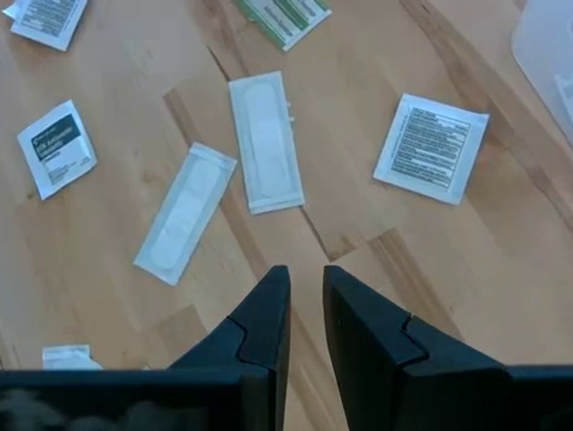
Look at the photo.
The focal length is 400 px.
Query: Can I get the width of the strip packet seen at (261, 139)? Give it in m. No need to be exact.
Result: approximately 0.04 meters
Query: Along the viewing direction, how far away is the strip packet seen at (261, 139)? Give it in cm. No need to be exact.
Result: approximately 26 centimeters
